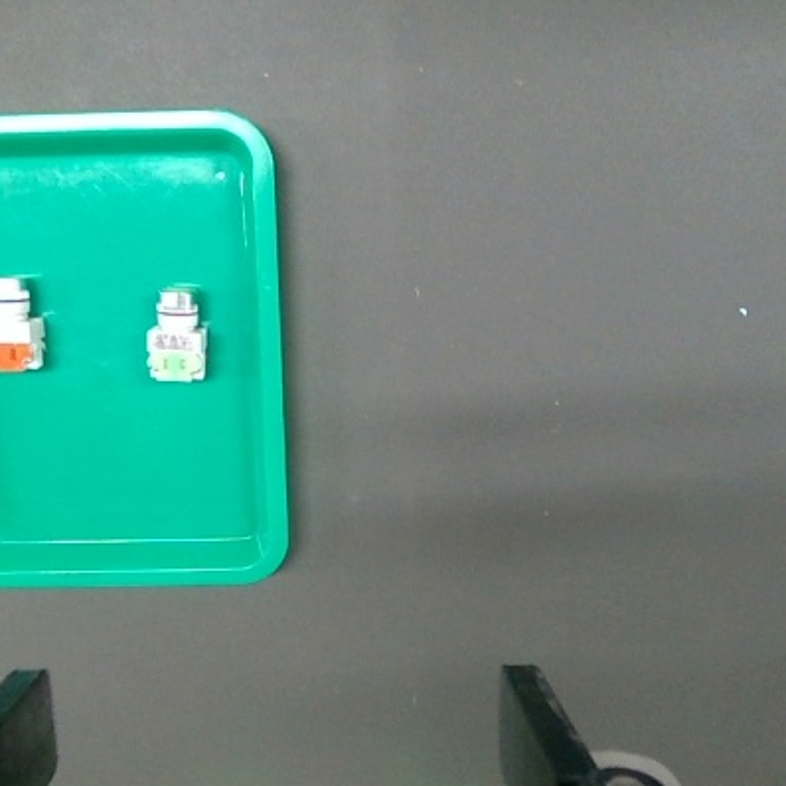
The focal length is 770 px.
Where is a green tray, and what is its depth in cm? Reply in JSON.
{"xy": [81, 471], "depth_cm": 57.7}
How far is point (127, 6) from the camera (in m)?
0.494
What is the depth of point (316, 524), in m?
0.589
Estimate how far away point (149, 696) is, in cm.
63.0
